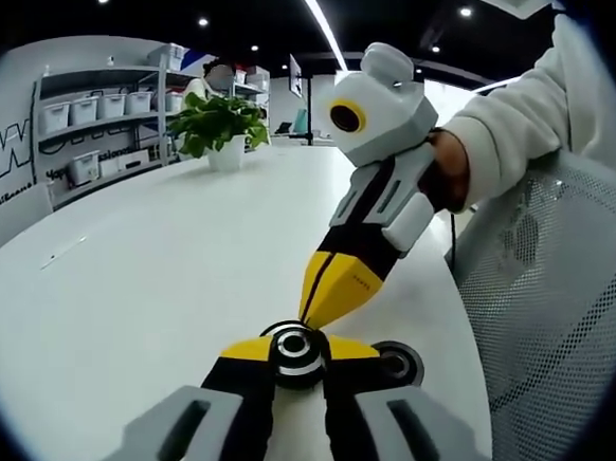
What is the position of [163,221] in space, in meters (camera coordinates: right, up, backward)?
(-0.255, 0.017, -0.337)

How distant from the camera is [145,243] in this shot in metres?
0.263

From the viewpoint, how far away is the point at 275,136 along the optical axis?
203.8 centimetres

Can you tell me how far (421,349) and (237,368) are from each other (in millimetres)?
129

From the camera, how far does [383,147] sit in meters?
0.143

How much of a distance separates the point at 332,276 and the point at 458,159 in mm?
132

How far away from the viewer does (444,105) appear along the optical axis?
409.2 cm

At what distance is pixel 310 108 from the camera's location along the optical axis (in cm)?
190.6

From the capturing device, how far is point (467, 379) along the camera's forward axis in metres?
0.099

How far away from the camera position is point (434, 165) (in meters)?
0.119

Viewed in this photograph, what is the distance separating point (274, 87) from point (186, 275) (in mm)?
6107

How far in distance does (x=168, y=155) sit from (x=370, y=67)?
106.94 inches

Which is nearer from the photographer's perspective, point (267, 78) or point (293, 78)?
point (293, 78)

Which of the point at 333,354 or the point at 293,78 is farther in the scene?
the point at 293,78

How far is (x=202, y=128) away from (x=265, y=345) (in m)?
0.752

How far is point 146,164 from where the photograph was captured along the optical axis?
1.857 metres

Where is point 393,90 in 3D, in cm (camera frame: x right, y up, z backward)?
(5.5, 9.1, -11.6)

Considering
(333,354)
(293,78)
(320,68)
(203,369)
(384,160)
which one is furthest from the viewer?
(320,68)

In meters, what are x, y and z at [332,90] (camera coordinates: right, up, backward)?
(0.017, 0.098, -0.133)

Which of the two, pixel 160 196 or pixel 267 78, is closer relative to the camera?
pixel 160 196

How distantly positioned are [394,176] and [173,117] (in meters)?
3.025

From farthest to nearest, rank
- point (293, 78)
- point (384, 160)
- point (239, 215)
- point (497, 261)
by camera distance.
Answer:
point (293, 78)
point (239, 215)
point (497, 261)
point (384, 160)

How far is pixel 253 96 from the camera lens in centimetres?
394.4
